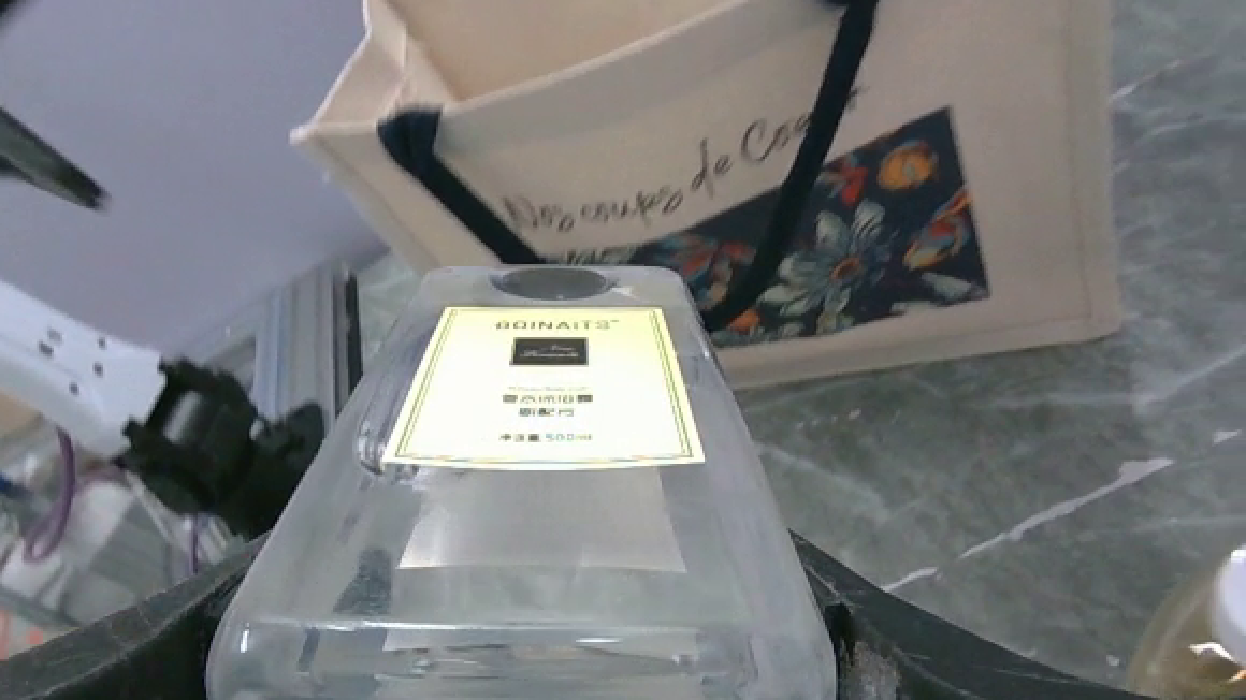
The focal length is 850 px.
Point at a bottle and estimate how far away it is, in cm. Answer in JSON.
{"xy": [523, 664], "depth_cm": 9.4}
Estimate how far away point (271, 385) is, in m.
0.764
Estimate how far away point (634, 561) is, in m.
0.107
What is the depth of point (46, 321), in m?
0.502
